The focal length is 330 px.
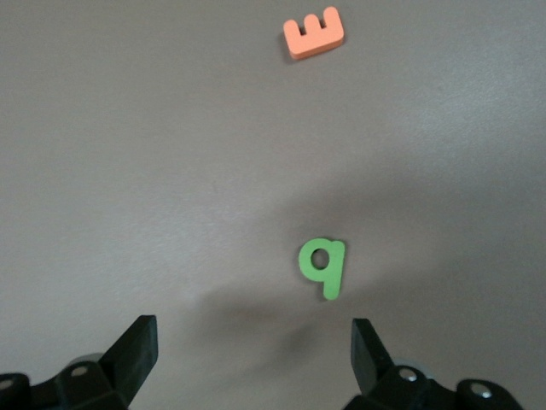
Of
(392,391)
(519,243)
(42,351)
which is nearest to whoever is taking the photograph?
(392,391)

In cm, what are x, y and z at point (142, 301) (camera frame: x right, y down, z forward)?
(-8.0, 5.6, 19.8)

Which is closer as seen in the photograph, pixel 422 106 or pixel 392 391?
pixel 392 391

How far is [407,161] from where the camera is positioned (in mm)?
186

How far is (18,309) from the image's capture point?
204mm

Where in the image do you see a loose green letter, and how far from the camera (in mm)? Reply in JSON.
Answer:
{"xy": [322, 266], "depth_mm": 189}

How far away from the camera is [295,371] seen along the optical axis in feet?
0.617

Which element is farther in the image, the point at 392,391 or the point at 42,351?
the point at 42,351

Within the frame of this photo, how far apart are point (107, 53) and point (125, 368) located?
0.603ft

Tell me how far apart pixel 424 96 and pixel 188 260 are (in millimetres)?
166

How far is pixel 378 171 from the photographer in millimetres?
188

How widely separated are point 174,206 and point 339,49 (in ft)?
0.439

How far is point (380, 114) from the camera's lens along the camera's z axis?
189mm

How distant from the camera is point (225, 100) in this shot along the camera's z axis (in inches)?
7.76

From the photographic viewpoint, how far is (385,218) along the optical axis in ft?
0.612

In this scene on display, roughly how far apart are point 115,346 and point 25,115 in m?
0.172

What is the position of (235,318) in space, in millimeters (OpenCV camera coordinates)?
(-24, 64, 192)

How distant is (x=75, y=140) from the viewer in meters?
0.205
